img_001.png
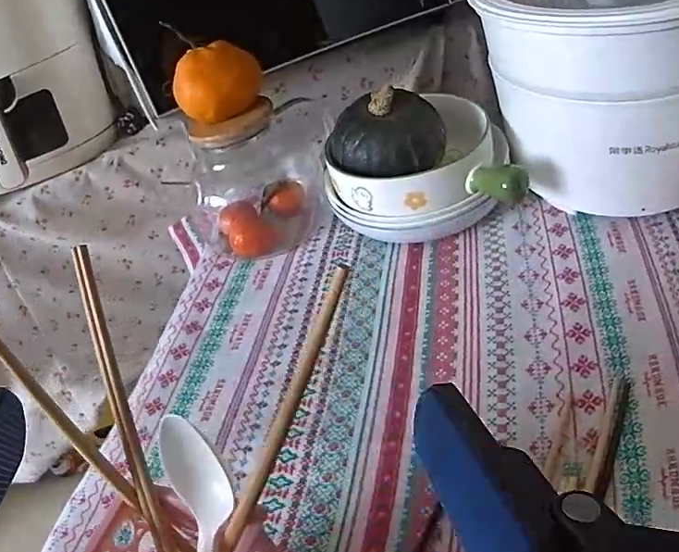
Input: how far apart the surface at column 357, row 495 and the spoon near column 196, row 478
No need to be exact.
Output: 13 centimetres
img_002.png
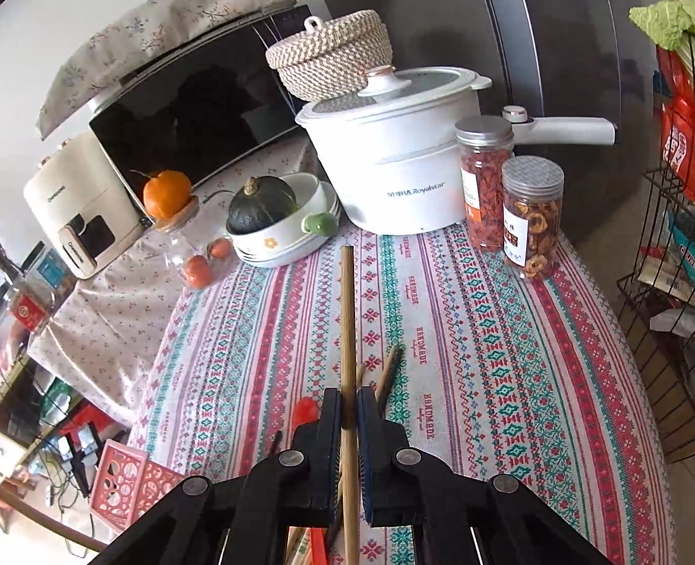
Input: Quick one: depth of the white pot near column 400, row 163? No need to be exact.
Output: 31 centimetres
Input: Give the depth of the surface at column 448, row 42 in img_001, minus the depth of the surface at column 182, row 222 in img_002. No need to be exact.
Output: 25 centimetres
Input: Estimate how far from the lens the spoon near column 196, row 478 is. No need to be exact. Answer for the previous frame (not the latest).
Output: 21 centimetres
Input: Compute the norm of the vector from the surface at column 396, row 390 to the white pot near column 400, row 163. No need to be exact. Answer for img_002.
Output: 22 centimetres
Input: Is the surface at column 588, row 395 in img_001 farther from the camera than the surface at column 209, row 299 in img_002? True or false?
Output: false
